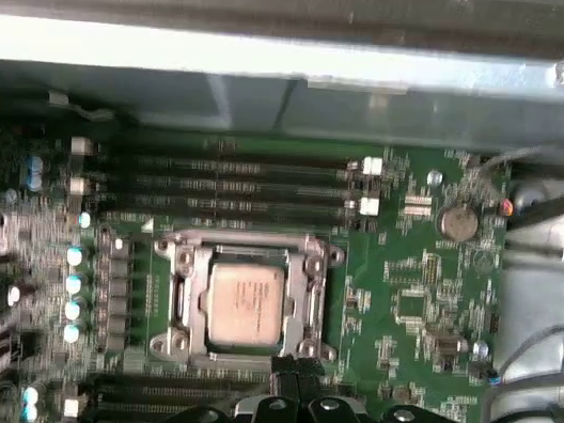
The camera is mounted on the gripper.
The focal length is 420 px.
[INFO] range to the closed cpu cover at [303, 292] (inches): 8.9
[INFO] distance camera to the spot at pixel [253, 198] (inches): 9.0
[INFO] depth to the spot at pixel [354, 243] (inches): 9.3
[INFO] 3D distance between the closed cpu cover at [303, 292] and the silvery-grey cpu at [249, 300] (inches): 1.2
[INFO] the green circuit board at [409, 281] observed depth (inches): 9.4
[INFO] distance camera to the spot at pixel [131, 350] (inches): 9.0
